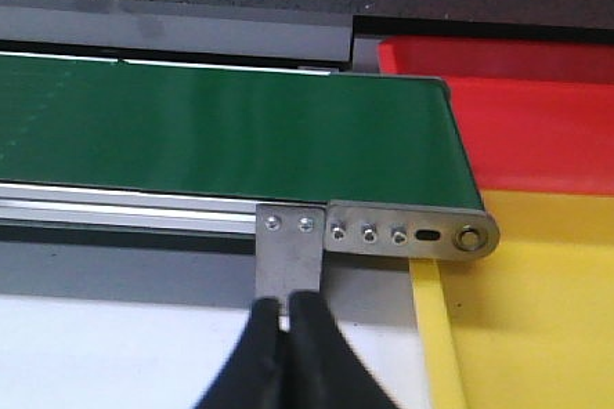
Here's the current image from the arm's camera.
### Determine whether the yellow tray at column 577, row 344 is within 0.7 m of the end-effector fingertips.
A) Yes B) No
A

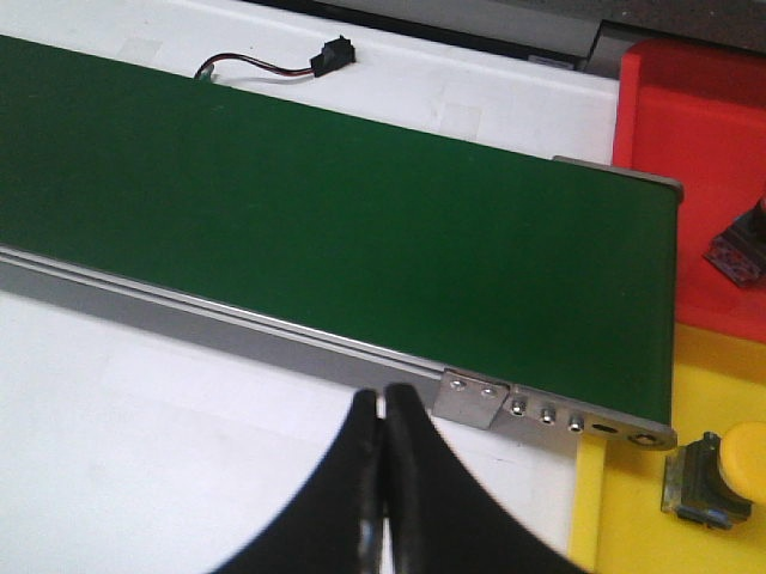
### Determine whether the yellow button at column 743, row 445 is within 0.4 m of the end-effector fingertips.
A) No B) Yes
B

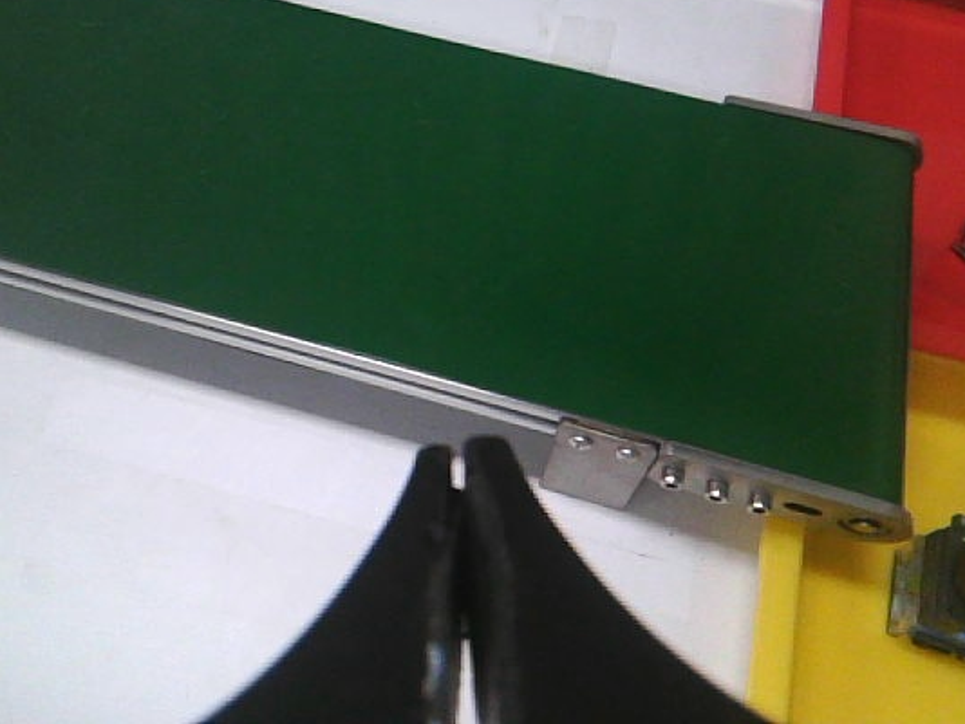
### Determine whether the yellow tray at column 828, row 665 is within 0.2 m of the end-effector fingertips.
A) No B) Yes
A

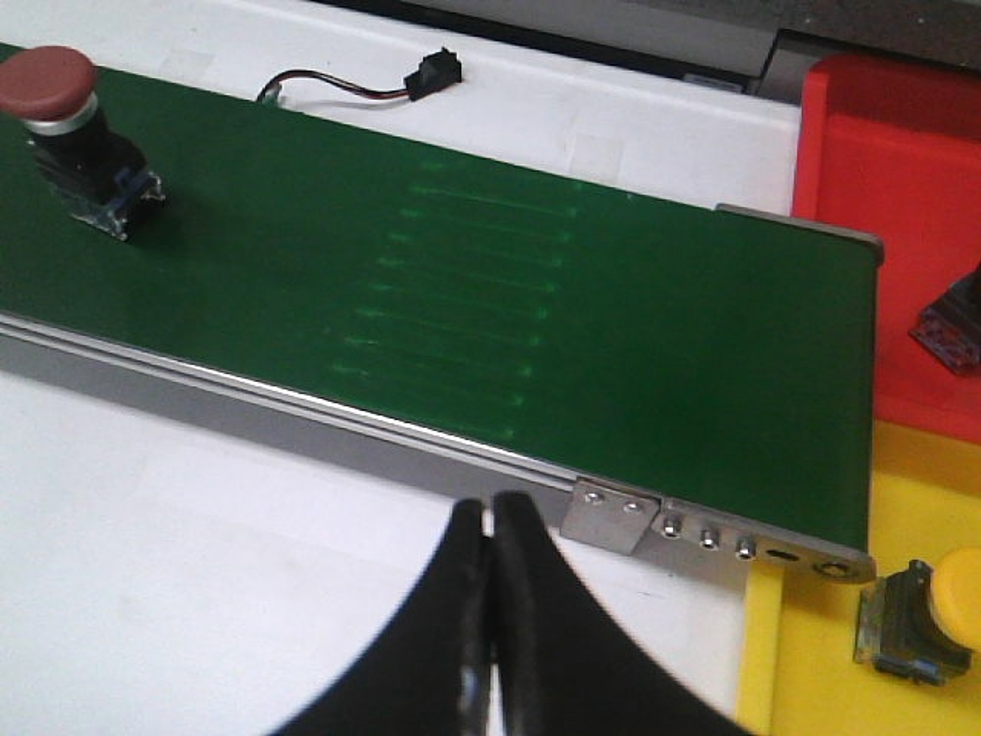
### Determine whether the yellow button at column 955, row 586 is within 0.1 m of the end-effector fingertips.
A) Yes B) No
B

